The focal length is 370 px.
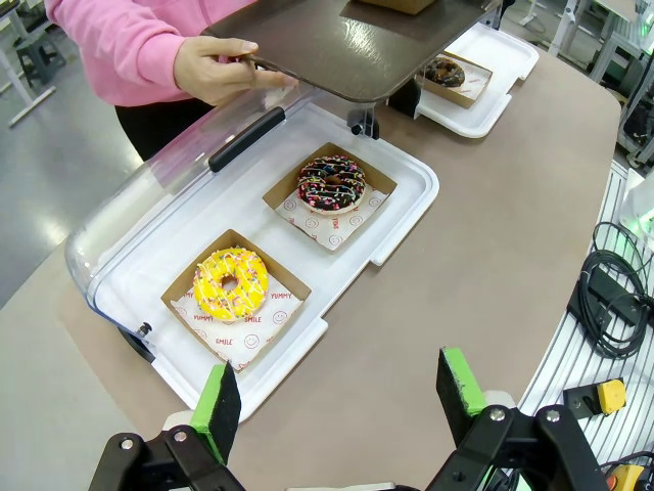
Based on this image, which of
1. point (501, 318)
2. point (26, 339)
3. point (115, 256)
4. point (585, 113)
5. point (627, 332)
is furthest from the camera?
point (26, 339)

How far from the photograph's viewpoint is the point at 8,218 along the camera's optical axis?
1.600 meters

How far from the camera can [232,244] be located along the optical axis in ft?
1.564

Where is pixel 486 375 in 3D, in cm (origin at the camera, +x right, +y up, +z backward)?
(20.0, -15.6, -41.4)

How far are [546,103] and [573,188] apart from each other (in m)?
0.237

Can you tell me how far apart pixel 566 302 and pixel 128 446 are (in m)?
0.551

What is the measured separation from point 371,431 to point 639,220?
81.5cm

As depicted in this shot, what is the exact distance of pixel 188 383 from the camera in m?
0.392

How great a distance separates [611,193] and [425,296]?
2.255 feet

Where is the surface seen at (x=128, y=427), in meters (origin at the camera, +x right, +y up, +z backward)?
(-0.726, -0.645, -1.110)

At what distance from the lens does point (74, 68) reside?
91.76 inches

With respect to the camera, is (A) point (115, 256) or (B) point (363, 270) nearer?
(A) point (115, 256)

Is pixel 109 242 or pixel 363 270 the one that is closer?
pixel 109 242

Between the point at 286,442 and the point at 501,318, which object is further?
the point at 501,318

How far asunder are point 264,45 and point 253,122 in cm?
13.8

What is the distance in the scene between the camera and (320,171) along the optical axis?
0.506 m

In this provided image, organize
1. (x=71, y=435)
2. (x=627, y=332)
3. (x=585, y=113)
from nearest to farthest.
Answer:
(x=627, y=332) < (x=585, y=113) < (x=71, y=435)

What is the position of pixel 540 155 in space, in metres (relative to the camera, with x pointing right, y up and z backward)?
(0.391, 0.173, -0.584)

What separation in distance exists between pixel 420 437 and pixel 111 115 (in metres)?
2.431

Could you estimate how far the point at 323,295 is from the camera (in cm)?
45.4

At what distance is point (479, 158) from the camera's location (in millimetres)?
576

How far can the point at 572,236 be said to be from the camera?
50.6 centimetres

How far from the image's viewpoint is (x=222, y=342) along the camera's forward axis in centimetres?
42.6
